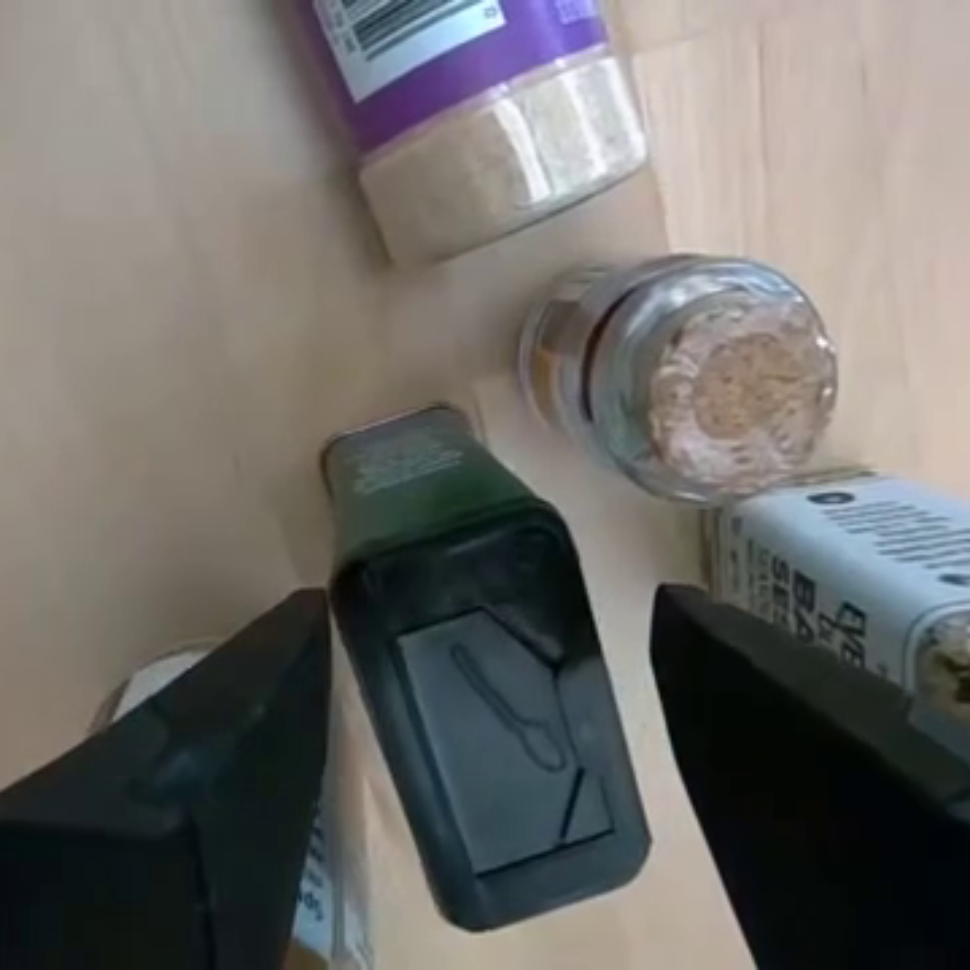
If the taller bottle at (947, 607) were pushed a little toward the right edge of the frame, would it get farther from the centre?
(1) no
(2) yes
2
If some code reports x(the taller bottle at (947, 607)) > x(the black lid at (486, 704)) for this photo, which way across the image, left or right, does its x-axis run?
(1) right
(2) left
1
